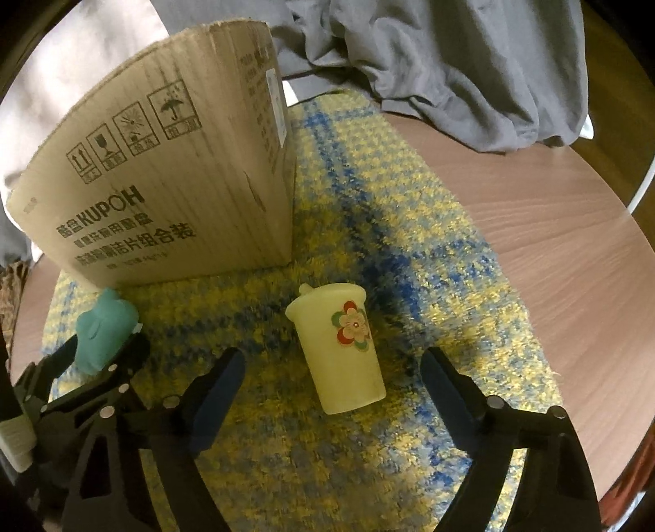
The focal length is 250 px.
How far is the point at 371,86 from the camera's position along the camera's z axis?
31.7 centimetres

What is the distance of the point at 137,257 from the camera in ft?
0.458

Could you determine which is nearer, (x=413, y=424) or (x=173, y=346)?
(x=413, y=424)

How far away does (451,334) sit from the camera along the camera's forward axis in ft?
0.438

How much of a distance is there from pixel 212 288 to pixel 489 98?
0.391 metres

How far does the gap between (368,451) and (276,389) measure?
0.060m

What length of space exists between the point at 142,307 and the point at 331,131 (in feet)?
0.914

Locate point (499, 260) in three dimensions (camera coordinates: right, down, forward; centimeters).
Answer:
(12.9, -1.5, 16.2)

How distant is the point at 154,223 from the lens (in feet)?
0.380

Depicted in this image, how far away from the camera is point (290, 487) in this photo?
9.8 cm

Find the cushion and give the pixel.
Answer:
(105, 327)

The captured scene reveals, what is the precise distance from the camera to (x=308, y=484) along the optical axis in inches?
3.90

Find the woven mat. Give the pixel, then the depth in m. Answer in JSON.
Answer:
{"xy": [409, 229], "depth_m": 0.176}

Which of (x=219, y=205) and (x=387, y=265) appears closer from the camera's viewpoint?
(x=219, y=205)

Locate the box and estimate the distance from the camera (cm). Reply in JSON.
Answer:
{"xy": [164, 164], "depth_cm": 8.6}

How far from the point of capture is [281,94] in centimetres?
15.7

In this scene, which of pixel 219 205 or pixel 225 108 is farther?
pixel 219 205

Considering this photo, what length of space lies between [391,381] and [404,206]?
0.437 feet

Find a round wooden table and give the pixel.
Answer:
(553,229)

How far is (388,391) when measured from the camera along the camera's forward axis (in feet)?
0.398

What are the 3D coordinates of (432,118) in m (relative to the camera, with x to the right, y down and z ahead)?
(0.134, -0.216, 0.265)
